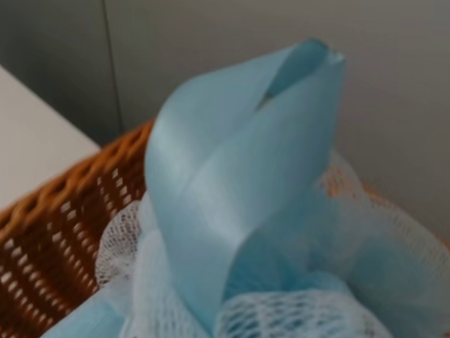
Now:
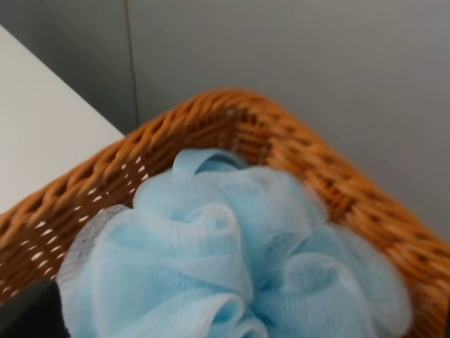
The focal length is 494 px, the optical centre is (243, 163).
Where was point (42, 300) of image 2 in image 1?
on the gripper
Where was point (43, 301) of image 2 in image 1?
on the gripper
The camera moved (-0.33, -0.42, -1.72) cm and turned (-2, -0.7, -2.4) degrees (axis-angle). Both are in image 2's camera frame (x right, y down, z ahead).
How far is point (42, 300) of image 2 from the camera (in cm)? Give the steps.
Match in image 1: it moves with the camera, so can't triangulate
Depth ≈ 11.5 cm
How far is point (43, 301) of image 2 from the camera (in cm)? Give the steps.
Match in image 1: it moves with the camera, so can't triangulate
Depth ≈ 11.5 cm
